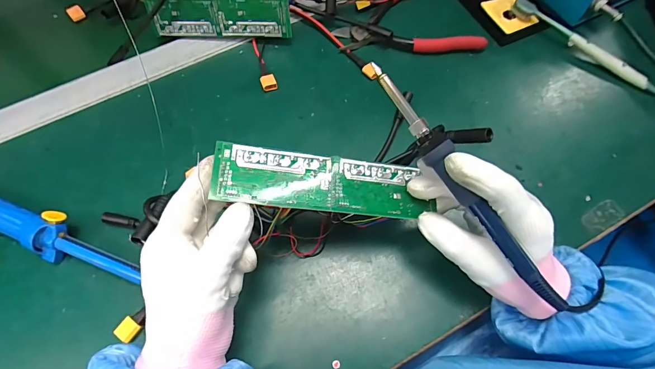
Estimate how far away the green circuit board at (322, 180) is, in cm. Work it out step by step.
Edge pixels: (212, 176), (435, 203)
Physical size parallel to the image plane ≈ 17.1 cm
Size in pixels = sqrt((435 - 212)^2 + (203 - 176)^2) = 225 px
Focal length ≈ 360 px
Distance from the camera = focal length * physical size / size in pixels = 360 * 17.1 / 225 = 27.4 cm
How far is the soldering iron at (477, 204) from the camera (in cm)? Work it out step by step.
Edge pixels: (370, 64), (605, 282)
Physical size parallel to the image plane ≈ 22.6 cm
Size in pixels = sqrt((605 - 370)^2 + (282 - 64)^2) = 321 px
Distance from the camera = focal length * physical size / size in pixels = 360 * 22.6 / 321 = 25.3 cm
